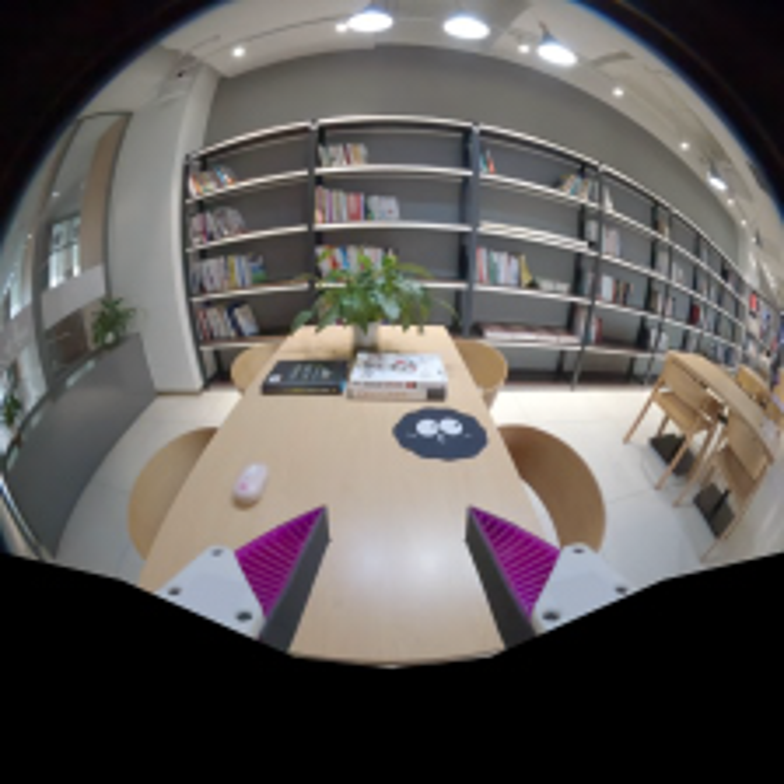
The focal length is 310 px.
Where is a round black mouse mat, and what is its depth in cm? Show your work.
Location: (439, 435)
Edges: (397, 435), (484, 435)
Apparent span = 484 - 397 = 87 px
Actual span: about 20.7 cm
Depth = focal length * actual span / apparent span = 310 * 20.7 / 87 = 73.8 cm
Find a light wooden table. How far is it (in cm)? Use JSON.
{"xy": [369, 526], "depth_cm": 47.9}
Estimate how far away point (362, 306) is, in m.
0.86
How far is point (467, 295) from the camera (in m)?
2.10
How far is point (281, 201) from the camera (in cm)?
195.6
